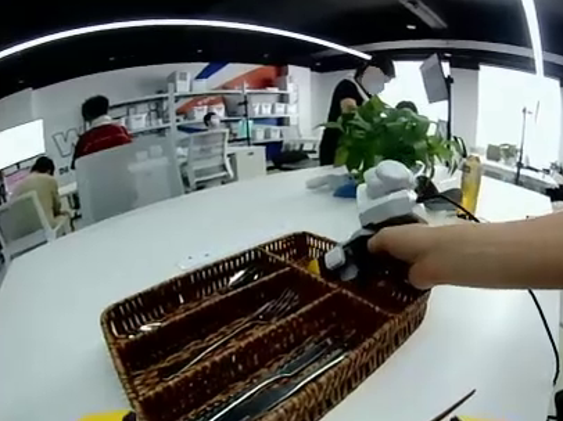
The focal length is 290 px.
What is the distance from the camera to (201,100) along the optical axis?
4222 millimetres

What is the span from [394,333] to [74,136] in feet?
15.42

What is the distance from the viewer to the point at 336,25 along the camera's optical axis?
3916 mm

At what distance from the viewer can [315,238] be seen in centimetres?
48.8

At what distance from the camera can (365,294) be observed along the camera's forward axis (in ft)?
1.14

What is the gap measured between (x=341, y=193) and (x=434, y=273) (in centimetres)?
66.7

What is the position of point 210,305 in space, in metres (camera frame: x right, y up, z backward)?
(-0.086, -0.110, -0.327)

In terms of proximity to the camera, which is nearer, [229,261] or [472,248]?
[472,248]

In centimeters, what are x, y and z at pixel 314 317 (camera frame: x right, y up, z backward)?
(3.7, -12.0, -31.2)

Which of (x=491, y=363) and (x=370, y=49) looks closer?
(x=491, y=363)

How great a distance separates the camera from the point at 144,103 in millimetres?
3900

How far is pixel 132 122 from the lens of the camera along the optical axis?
12.649ft

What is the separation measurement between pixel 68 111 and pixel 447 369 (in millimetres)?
4852

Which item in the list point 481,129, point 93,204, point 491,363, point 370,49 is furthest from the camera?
point 370,49

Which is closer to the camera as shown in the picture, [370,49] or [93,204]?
[93,204]

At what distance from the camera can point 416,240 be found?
10.03 inches

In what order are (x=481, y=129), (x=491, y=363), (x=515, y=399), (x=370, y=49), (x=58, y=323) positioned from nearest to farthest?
(x=515, y=399) → (x=491, y=363) → (x=58, y=323) → (x=481, y=129) → (x=370, y=49)

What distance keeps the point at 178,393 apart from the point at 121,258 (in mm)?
451

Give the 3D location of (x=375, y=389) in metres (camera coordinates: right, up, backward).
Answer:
(0.087, -0.162, -0.222)

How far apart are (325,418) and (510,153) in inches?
163.22

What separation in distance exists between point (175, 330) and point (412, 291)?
10.95 inches

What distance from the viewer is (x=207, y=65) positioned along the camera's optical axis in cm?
441.0

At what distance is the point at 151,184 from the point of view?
1.14 meters
